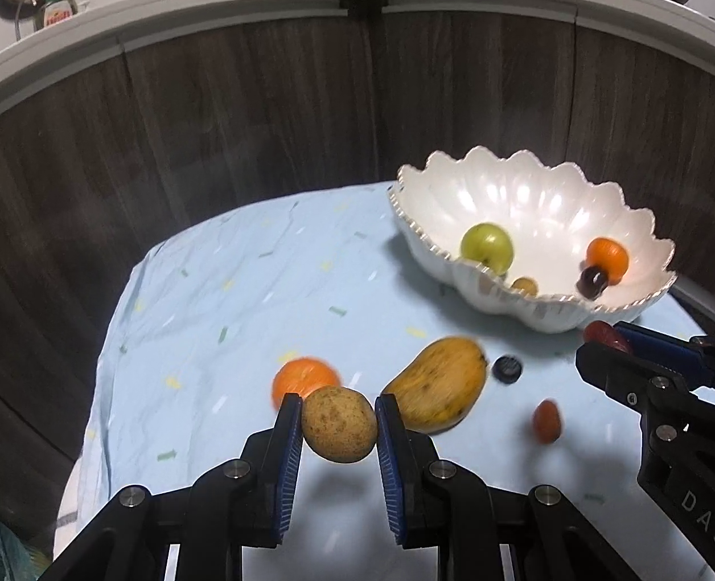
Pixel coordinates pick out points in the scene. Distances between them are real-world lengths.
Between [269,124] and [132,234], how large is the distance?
10.55 inches

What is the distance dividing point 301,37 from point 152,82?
256 millimetres

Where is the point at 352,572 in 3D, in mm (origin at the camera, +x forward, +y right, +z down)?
(136, -1, 143)

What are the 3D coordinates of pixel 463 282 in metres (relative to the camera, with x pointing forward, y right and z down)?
(0.230, 0.072, -0.006)

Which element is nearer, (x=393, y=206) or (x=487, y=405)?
(x=487, y=405)

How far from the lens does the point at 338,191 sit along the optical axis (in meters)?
0.459

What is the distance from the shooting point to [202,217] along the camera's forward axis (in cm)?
48.6

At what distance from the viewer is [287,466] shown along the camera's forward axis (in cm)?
7.6

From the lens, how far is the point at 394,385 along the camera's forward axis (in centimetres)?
20.3

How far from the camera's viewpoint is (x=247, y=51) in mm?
410

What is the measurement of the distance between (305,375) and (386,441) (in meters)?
0.120

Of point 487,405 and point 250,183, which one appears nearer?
point 487,405

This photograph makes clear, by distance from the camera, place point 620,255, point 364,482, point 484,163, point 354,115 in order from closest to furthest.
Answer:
point 364,482, point 620,255, point 484,163, point 354,115

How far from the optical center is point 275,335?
0.269 metres

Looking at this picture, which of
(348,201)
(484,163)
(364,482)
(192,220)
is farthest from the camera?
(192,220)

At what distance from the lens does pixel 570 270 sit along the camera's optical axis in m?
0.301

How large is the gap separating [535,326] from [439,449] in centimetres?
10.9

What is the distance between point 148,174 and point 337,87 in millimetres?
364

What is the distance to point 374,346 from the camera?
25.7 cm

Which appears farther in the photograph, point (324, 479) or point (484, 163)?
point (484, 163)

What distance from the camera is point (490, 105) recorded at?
0.478m

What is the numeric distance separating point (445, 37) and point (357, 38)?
0.172 meters

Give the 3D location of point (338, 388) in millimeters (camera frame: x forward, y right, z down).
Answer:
(110, -6, 32)
